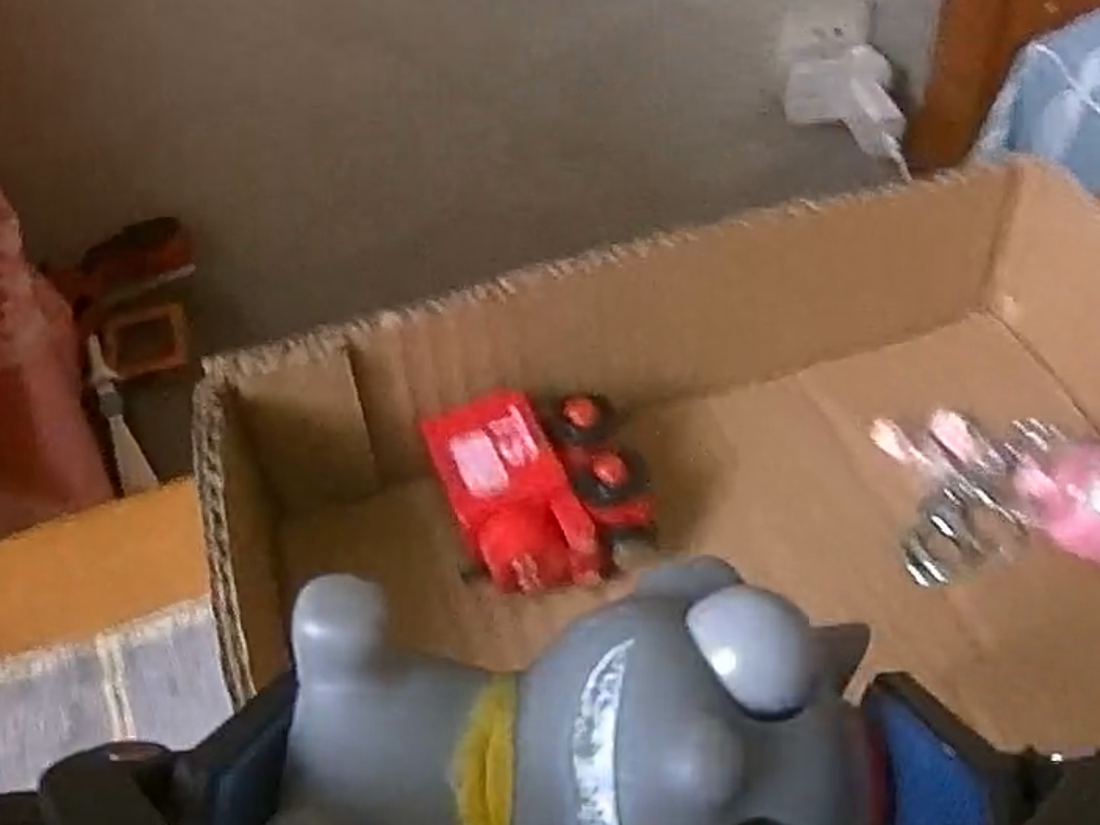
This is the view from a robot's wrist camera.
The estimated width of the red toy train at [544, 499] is 47 mm.
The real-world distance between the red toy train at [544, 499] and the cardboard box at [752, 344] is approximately 89 mm.
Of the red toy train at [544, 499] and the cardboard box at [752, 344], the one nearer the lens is the red toy train.
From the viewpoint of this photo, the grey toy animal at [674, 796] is 110 mm away.
